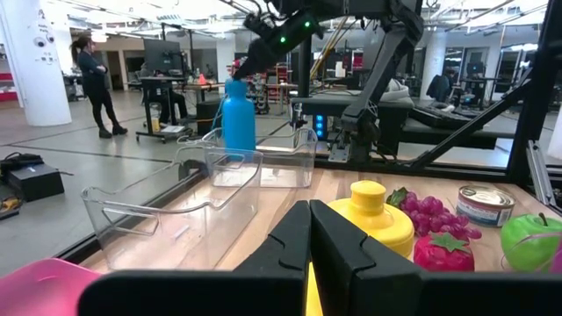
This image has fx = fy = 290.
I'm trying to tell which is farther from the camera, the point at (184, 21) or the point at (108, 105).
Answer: point at (184, 21)
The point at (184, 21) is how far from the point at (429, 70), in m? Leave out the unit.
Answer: 4.59
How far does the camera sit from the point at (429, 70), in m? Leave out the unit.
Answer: 5.05
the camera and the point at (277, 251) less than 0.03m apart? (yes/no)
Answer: no
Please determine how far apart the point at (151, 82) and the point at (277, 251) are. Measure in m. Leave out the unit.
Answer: 4.44
